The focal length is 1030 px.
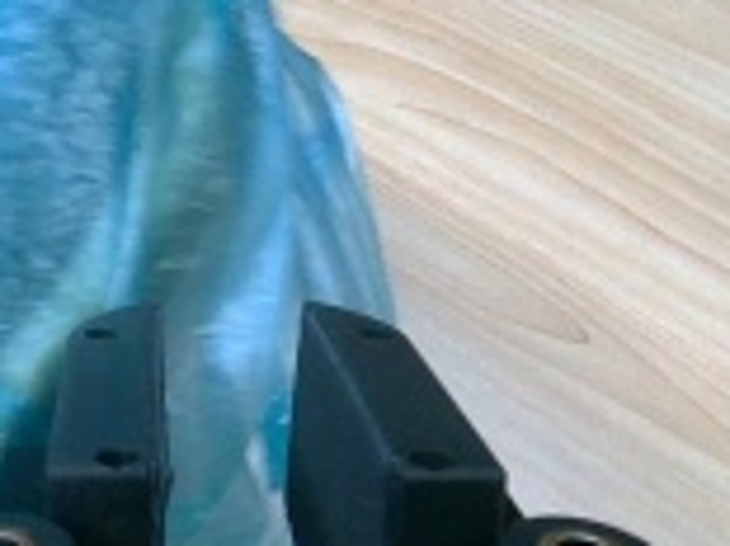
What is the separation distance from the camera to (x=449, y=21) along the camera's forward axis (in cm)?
42.3

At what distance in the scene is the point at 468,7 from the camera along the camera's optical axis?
16.82 inches

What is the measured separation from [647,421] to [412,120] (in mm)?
137

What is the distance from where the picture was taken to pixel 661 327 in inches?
13.48

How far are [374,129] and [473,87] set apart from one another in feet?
0.14

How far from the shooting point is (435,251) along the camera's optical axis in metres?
0.36

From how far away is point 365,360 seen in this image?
96mm

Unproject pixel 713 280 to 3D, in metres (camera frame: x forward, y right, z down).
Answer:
(0.353, 0.106, 0.003)

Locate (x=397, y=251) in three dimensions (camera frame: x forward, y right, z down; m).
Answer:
(0.357, 0.010, -0.007)

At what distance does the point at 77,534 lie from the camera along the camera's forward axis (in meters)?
0.07

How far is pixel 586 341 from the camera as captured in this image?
33.8 cm

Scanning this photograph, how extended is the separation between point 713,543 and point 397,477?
0.813ft

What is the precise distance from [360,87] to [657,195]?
11.0 centimetres

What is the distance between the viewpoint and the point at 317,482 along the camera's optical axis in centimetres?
9.6

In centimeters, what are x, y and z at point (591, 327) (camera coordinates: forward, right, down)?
(34.1, 6.8, 1.7)

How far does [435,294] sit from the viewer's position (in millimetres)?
347
